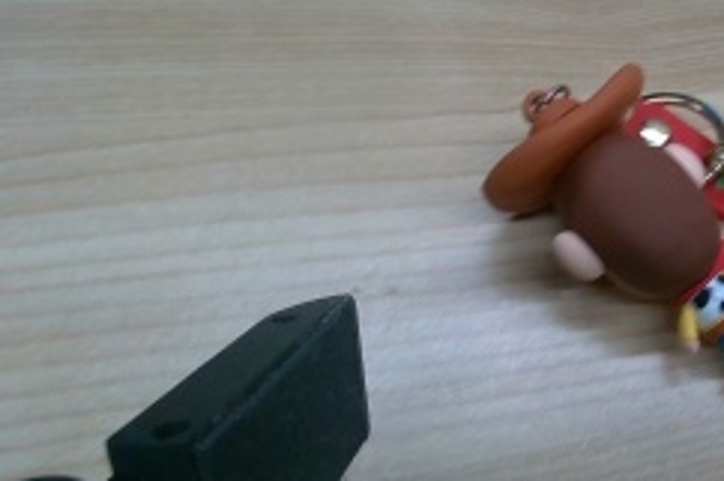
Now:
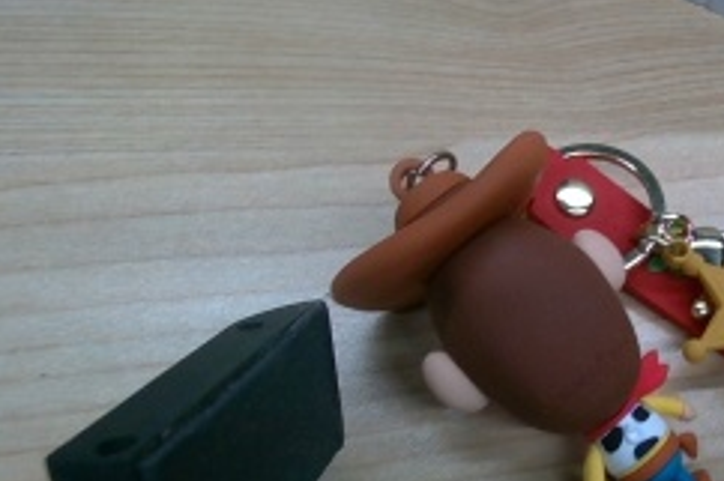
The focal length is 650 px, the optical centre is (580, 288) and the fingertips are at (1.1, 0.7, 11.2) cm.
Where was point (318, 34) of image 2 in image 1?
[438, 18]
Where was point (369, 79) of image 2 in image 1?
[481, 51]
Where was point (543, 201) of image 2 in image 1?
[631, 133]
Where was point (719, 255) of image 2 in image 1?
out of view
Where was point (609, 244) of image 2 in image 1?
[692, 153]
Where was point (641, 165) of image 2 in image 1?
[707, 107]
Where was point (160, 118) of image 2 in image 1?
[324, 81]
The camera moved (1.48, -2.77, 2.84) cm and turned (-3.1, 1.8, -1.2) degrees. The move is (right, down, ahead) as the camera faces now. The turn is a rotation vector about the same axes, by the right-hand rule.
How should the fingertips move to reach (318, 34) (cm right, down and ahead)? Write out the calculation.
In image 1: (438, 18)
Lens distortion: small
Without the rotation = (438, 18) rotated by (3.1, -1.8, 1.2) degrees = (419, -30)
Shift in x = 419 - 318 = 101 px
Pixels from centre = 419 - 580 = -161 px
Depth = (focal length · move right - pixels from centre · move ahead) / shift = (650 · 1.48 - (-161) · 2.84) / 101 = (962 - (-457.24)) / 101 = 1419.24 / 101 = 14.1 cm
Right of the camera = (x - centre x) · depth / focal length = (318 - 580) · 14.1 / 650 = -5.7 cm
Down from the camera = (y - centre y) · depth / focal length = (34 - 288) · 14.1 / 650 = -5.5 cm
Offset = (right, down, depth) - fingertips = (-5.7, -5.5, 14.1) - (1.1, 0.7, 11.2) = (-6.8, -6.2, 2.9) cm
Between the fingers? no
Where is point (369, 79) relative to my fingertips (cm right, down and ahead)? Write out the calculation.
In image 1: (481, 51)
Lens distortion: small
Without the rotation = (481, 51) rotated by (3.1, -1.8, 1.2) degrees = (463, 7)
Shift in x = 463 - 369 = 94 px
Pixels from centre = 463 - 580 = -117 px
Depth = (focal length · move right - pixels from centre · move ahead) / shift = (650 · 1.48 - (-117) · 2.84) / 94 = (962 - (-332.28)) / 94 = 1294.28 / 94 = 13.8 cm
Right of the camera = (x - centre x) · depth / focal length = (369 - 580) · 13.8 / 650 = -4.5 cm
Down from the camera = (y - centre y) · depth / focal length = (79 - 288) · 13.8 / 650 = -4.4 cm
Offset = (right, down, depth) - fingertips = (-4.5, -4.4, 13.8) - (1.1, 0.7, 11.2) = (-5.6, -5.1, 2.6) cm
Between the fingers? no
